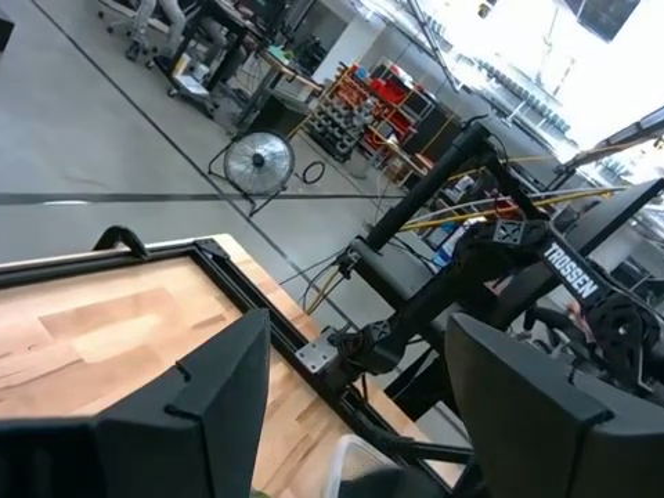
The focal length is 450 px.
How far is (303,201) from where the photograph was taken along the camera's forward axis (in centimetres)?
434.2

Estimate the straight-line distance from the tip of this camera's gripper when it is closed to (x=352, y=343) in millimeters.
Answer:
665

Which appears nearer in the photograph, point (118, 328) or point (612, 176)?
point (118, 328)

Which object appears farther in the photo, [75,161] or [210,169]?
[210,169]

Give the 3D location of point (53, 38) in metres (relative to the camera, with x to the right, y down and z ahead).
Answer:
(-2.277, -1.722, 3.589)

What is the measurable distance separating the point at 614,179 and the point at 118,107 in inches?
189.26

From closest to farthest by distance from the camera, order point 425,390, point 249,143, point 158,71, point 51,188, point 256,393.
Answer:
point 256,393
point 425,390
point 51,188
point 249,143
point 158,71

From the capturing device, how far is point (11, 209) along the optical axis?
6.152 ft

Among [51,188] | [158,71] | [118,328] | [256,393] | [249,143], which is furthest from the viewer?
[158,71]

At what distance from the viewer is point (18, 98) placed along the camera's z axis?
2587 millimetres

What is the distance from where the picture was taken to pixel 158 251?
0.79m

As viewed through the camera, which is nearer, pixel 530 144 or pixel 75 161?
pixel 75 161

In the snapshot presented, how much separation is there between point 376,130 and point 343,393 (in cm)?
477.4

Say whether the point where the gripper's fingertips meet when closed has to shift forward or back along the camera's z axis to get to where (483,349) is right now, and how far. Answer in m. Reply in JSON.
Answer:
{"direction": "back", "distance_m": 0.023}

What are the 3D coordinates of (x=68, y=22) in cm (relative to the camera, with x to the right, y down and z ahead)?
(-242.9, -208.3, 405.3)

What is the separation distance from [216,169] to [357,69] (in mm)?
2441

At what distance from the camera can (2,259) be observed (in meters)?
1.65

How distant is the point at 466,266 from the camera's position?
0.66 metres

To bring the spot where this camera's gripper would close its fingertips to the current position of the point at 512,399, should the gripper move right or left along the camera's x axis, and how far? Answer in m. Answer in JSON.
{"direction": "right", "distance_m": 0.023}

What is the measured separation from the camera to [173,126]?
375.9 cm

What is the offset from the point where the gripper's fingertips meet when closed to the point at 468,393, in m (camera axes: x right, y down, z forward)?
(0.020, 0.010, -0.017)

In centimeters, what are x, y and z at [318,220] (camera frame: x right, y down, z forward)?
(-12.7, -26.5, 421.1)

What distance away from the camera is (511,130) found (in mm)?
4964

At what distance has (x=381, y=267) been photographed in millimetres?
1089

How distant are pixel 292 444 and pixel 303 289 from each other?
2.35 metres

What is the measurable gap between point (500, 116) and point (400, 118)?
1.09m

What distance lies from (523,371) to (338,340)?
0.73 metres
